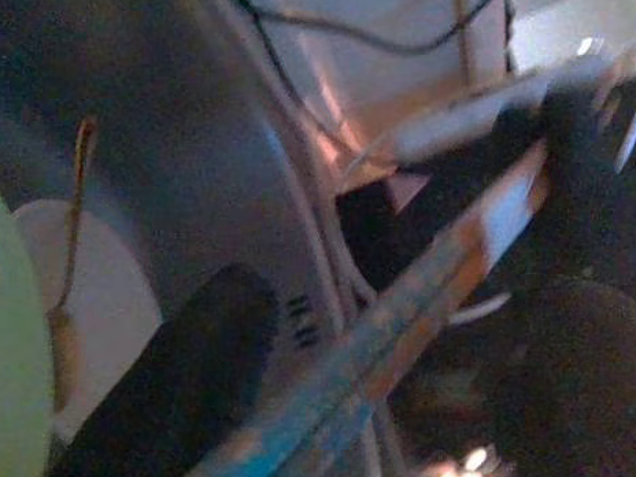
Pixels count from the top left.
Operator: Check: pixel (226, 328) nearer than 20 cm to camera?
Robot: yes
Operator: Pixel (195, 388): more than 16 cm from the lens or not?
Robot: no
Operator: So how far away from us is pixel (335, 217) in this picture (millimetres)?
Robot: 531 mm
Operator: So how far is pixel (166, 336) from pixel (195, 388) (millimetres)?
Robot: 11 mm
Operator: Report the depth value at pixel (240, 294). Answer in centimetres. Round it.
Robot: 9 cm
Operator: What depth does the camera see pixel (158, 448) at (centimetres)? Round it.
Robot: 6 cm
